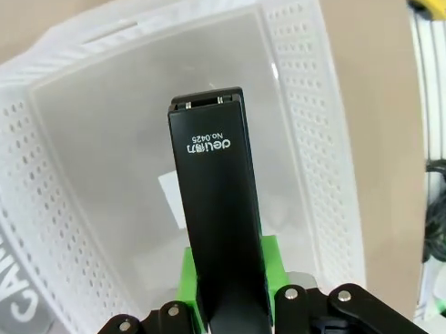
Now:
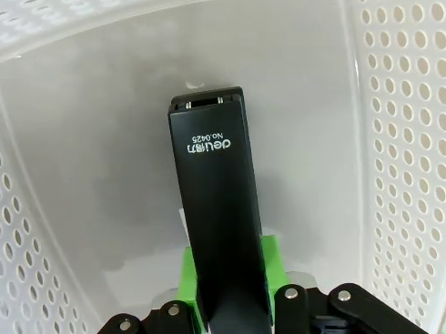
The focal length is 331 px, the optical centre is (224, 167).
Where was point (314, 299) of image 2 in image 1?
on the gripper
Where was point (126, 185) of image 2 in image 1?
[123, 161]
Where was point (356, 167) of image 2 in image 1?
[288, 142]
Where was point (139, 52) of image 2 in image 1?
[123, 76]
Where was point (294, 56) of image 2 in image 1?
[227, 67]
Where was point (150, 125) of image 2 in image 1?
[134, 121]
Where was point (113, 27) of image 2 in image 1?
[105, 62]
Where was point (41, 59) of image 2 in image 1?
[63, 85]
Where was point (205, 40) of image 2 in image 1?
[164, 64]
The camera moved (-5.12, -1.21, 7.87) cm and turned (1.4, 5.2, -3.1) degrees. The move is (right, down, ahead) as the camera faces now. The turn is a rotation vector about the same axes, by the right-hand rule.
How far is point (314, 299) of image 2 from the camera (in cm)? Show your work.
Match in image 1: it moves with the camera, so can't triangulate
Depth: about 10.5 cm
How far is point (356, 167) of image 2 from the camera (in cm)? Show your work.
Match in image 1: (288, 142)
Lens distortion: too large to triangulate
Depth: about 18.9 cm
